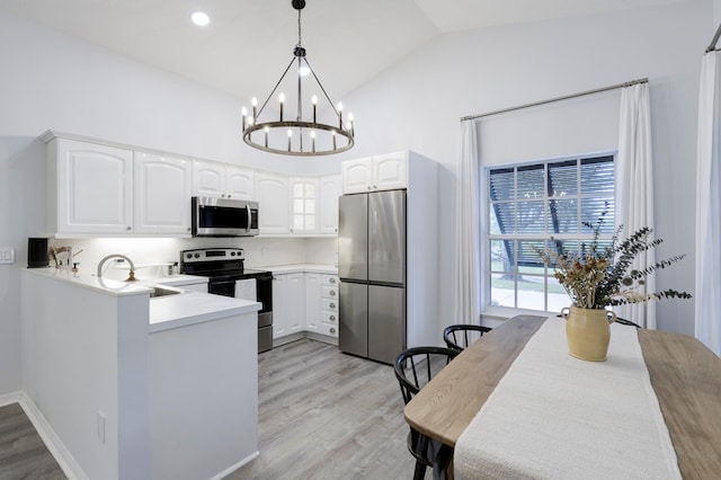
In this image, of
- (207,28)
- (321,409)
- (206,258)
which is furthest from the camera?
(206,258)

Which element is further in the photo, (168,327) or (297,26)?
(297,26)

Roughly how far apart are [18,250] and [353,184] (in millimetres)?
2994

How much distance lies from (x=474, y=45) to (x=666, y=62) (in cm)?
166

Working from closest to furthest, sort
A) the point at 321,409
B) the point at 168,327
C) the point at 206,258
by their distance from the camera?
the point at 168,327, the point at 321,409, the point at 206,258

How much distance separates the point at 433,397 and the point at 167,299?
179 centimetres

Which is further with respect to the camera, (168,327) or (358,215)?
(358,215)

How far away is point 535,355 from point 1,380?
12.9ft

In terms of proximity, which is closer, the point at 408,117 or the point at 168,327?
the point at 168,327

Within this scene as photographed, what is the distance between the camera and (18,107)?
280 cm

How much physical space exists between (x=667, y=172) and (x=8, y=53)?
5310 mm

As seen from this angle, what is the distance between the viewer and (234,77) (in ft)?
13.0

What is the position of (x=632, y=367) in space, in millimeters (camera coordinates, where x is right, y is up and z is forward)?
(1101, -517, 1396)

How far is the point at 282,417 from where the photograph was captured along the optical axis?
253 centimetres

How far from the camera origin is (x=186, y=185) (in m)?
3.52

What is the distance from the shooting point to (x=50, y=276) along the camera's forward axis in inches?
85.7

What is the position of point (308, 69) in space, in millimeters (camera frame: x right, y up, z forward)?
(-617, 2011, 4066)

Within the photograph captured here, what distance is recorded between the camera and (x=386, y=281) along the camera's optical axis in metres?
3.57

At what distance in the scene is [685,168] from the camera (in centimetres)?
265

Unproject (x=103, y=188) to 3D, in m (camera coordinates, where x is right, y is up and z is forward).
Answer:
(-2.19, 0.44, 2.94)

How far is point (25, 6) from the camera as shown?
2725 millimetres

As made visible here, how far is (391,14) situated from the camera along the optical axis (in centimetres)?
338

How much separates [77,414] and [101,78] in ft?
9.58
